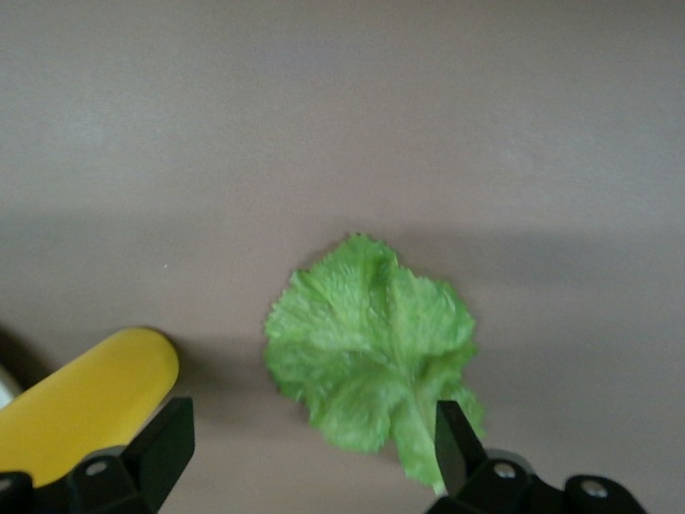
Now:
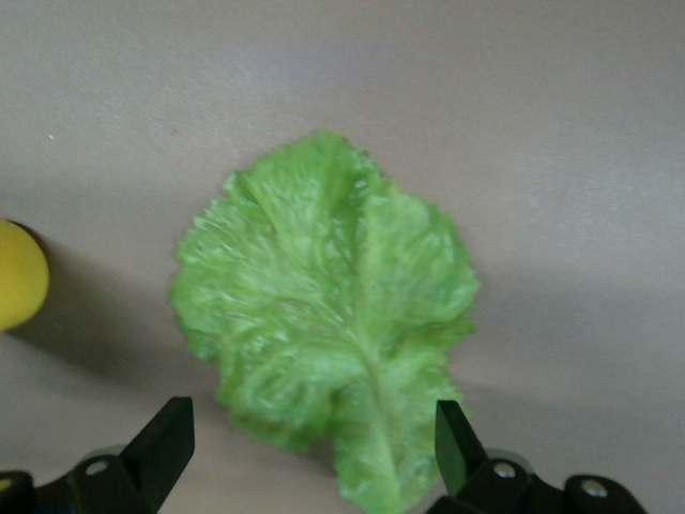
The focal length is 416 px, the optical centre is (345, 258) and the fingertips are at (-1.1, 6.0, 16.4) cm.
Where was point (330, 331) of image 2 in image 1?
[379, 367]
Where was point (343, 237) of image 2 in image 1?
[378, 303]
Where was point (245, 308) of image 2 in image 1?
[319, 362]
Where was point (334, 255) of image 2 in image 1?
[374, 316]
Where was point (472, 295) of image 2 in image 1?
[471, 329]
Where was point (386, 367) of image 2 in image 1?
[421, 385]
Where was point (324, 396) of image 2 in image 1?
[385, 412]
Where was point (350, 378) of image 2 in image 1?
[399, 397]
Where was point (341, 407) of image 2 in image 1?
[397, 418]
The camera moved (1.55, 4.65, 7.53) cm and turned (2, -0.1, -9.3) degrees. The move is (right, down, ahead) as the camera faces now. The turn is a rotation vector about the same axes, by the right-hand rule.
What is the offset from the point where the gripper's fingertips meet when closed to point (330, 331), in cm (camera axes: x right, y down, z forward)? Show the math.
Match in image 1: (379, 367)
Lens distortion: small
With the camera's turn undone = (379, 367) rotated by (-2, 0.1, 9.3) degrees = (361, 387)
Disparity in y = 387 - 331 = 56 px
Pixels from centre = 387 - 258 = 129 px
Depth = (focal length * move down - pixels from centre * move ahead) / disparity = (416 * 4.65 - 129 * 7.53) / 56 = (1934.4 - 971.37) / 56 = 963.03 / 56 = 17.2 cm
Right of the camera = (x - centre x) * depth / focal length = (330 - 345) * 17.2 / 416 = -0.6 cm
Down from the camera = (y - centre y) * depth / focal length = (331 - 258) * 17.2 / 416 = 3.0 cm
From the fingertips = (right, down, depth) - fingertips = (-0.6, 3.0, 17.2) - (-1.1, 6.0, 16.4) = (0.5, -3.0, 0.8) cm
Would the fingertips close on that exact spot? no
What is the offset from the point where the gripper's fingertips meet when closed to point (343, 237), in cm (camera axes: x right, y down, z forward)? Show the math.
Match in image 1: (378, 303)
Lens distortion: small
With the camera's turn undone = (378, 303) rotated by (-2, 0.1, 9.3) degrees = (370, 323)
Disparity in y = 323 - 237 = 86 px
Pixels from centre = 323 - 258 = 65 px
Depth = (focal length * move down - pixels from centre * move ahead) / disparity = (416 * 4.65 - 65 * 7.53) / 86 = (1934.4 - 489.45) / 86 = 1444.95 / 86 = 16.8 cm
Right of the camera = (x - centre x) * depth / focal length = (343 - 345) * 16.8 / 416 = -0.1 cm
Down from the camera = (y - centre y) * depth / focal length = (237 - 258) * 16.8 / 416 = -0.8 cm
From the fingertips = (right, down, depth) - fingertips = (-0.1, -0.8, 16.8) - (-1.1, 6.0, 16.4) = (1.0, -6.8, 0.4) cm
Would the fingertips close on that exact spot? no
